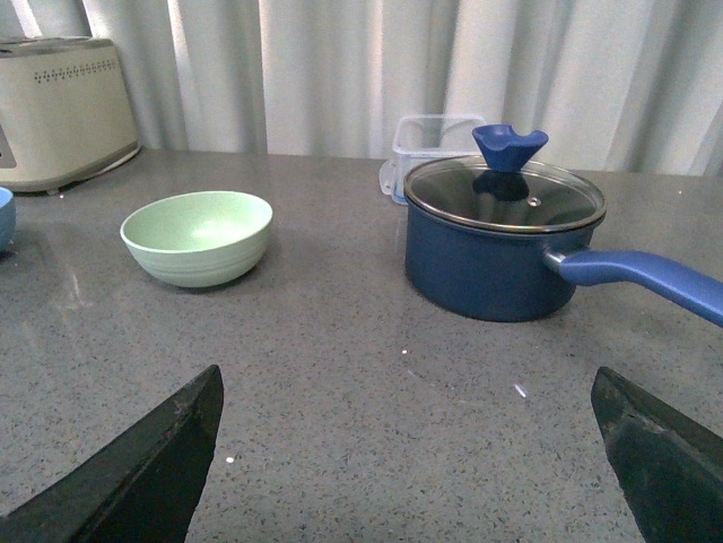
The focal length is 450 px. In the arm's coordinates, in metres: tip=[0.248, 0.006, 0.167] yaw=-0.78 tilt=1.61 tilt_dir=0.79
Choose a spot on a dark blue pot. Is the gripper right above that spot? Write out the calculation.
Dark blue pot: at (505, 238)
Where the gripper would land: below the image
Error right in the image ≈ 0.097 m
Error up in the image ≈ 0.229 m
Image right, in the arm's axes = (cos(yaw), sin(yaw)) = (cos(-0.78), sin(-0.78)) = (0.711, -0.703)
Image up, in the arm's axes = (-sin(yaw), cos(yaw)) = (0.703, 0.711)
Move = error right * image right + error up * image up = 0.097 * (0.711, -0.703) + 0.229 * (0.703, 0.711) = (0.230, 0.095) m
New position = tip + move = (0.248, 0.006) + (0.230, 0.095) = (0.478, 0.101) m
Distance to move = sqrt(0.230^2 + 0.095^2) = 0.249 m
Lined up (within 0.02 m)? 0.249 >= 0.02, so no
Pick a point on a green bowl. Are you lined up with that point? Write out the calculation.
Green bowl: at (198, 236)
Where the gripper would land: below the image
Error right in the image ≈ -0.185 m
Error up in the image ≈ 0.362 m
Image right, in the arm's axes = (cos(yaw), sin(yaw)) = (cos(-0.78), sin(-0.78)) = (0.711, -0.703)
Image up, in the arm's axes = (-sin(yaw), cos(yaw)) = (0.703, 0.711)
Move = error right * image right + error up * image up = -0.185 * (0.711, -0.703) + 0.362 * (0.703, 0.711) = (0.123, 0.387) m
New position = tip + move = (0.248, 0.006) + (0.123, 0.387) = (0.371, 0.393) m
Distance to move = sqrt(0.123^2 + 0.387^2) = 0.406 m
Lined up (within 0.02 m)? 0.406 >= 0.02, so no
